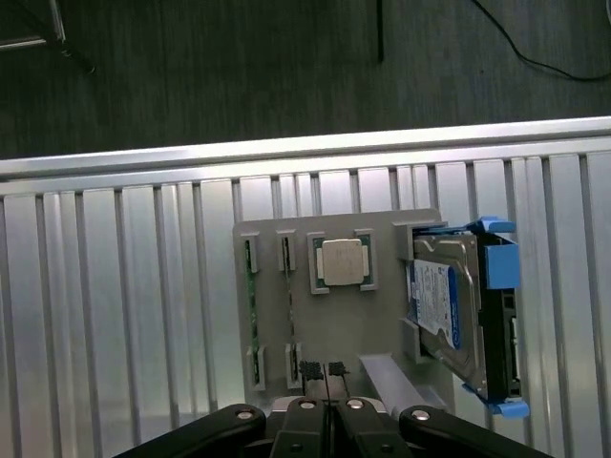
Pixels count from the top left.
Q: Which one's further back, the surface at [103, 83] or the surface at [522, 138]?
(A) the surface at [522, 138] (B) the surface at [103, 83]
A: (B) the surface at [103, 83]
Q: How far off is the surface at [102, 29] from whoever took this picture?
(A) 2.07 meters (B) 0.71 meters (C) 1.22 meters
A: (C) 1.22 meters
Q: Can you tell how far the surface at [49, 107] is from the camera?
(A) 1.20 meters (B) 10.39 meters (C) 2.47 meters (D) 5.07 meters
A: (A) 1.20 meters
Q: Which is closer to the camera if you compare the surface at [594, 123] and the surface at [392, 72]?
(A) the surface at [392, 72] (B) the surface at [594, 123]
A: (B) the surface at [594, 123]
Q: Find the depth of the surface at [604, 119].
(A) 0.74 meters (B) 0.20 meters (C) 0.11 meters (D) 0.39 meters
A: (D) 0.39 meters
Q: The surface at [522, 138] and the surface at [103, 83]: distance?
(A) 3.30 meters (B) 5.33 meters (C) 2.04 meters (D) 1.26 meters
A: (D) 1.26 meters
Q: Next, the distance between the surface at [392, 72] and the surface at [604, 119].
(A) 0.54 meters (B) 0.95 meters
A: (B) 0.95 meters
